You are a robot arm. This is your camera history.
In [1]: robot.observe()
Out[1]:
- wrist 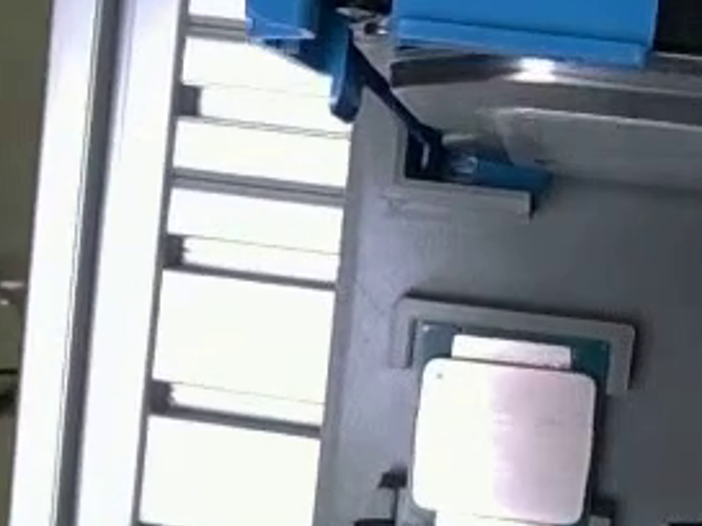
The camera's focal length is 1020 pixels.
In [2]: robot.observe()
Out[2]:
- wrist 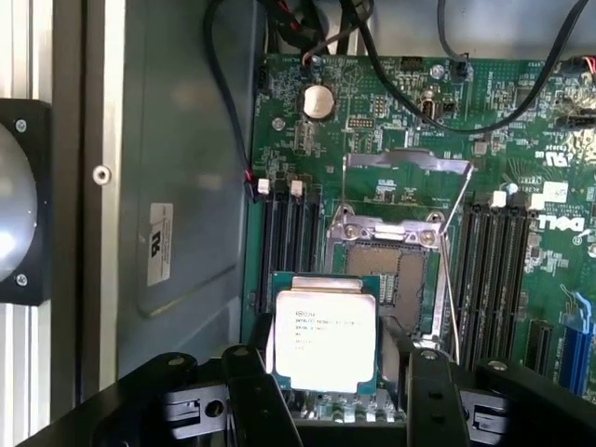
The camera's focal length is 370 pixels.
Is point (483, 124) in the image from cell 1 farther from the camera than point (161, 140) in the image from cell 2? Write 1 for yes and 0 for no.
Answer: 1
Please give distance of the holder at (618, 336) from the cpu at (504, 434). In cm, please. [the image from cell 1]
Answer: About 3.6 cm.
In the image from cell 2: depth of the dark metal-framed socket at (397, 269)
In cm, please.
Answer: About 22.6 cm.
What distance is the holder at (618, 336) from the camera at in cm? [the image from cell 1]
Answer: About 23.7 cm.
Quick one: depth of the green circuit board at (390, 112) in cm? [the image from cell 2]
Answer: About 22.5 cm.
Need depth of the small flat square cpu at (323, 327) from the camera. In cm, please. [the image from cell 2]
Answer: About 14.5 cm.
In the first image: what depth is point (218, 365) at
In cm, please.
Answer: About 27.5 cm.
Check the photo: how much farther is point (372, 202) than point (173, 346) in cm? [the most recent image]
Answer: About 7.4 cm.
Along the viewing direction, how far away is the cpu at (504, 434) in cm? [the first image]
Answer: About 24.0 cm.
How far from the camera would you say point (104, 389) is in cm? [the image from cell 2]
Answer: About 8.8 cm.
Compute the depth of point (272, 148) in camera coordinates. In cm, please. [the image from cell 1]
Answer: About 26.8 cm.
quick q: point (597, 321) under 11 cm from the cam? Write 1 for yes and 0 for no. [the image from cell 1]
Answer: 0
